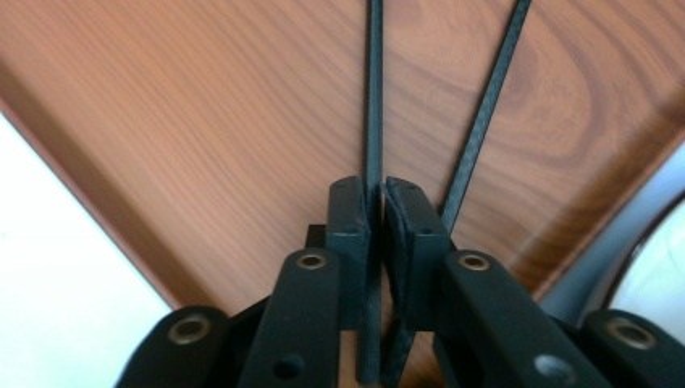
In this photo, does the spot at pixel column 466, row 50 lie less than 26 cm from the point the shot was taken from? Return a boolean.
true

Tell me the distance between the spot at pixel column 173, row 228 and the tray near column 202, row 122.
approx. 36 mm

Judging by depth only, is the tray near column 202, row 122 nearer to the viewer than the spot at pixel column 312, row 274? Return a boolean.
false

